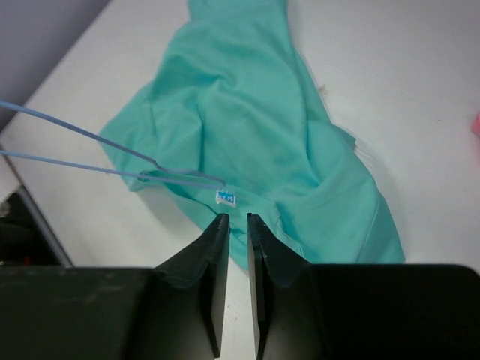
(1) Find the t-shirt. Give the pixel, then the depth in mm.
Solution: <247, 112>, 395 mm
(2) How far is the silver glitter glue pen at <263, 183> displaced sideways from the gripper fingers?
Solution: The camera can't see the silver glitter glue pen from here.
